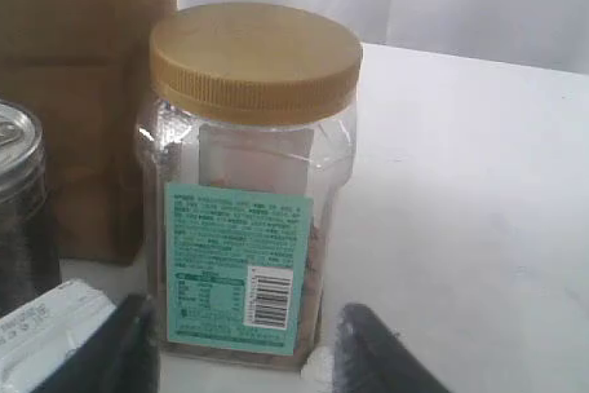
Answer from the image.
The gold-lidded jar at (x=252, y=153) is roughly 84 millimeters across.
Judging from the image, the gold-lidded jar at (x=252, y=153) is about 178 millimeters long.
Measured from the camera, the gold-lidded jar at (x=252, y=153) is 257 millimeters away.
